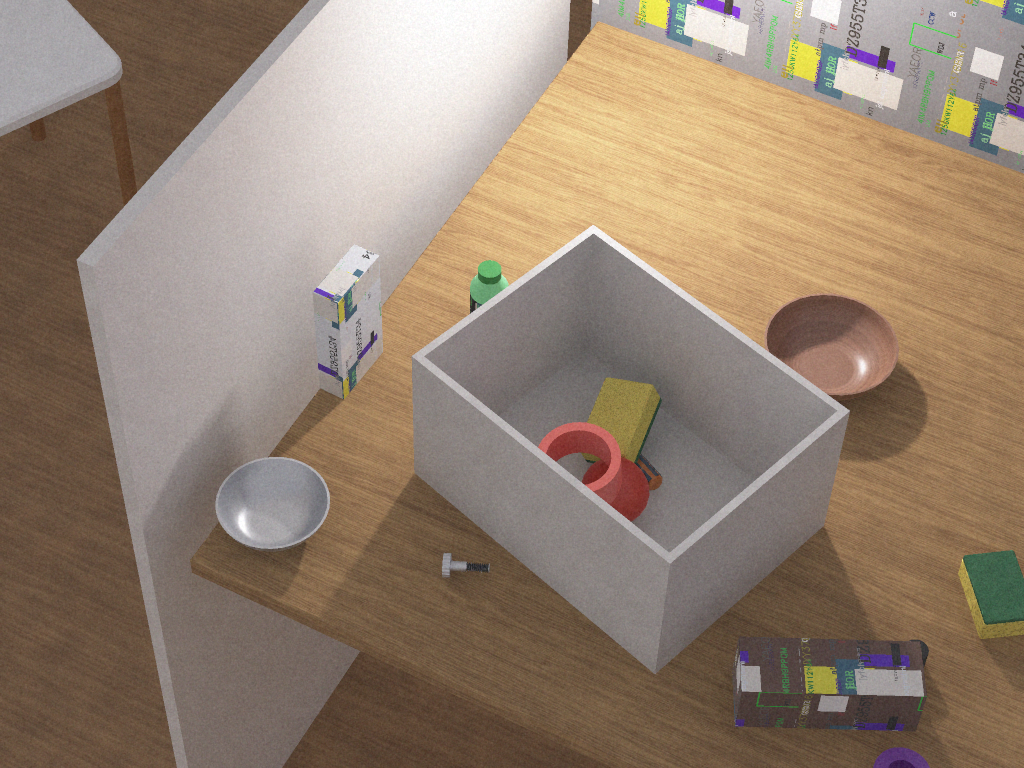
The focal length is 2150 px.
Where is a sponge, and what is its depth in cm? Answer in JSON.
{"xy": [625, 415], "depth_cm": 260.0}
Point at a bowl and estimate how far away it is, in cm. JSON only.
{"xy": [834, 343], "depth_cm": 276.5}
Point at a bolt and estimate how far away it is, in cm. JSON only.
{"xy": [460, 566], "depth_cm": 251.5}
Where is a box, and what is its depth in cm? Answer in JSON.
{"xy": [348, 321], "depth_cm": 260.5}
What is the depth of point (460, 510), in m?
2.588
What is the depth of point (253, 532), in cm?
255.7
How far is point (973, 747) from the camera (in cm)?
239.7
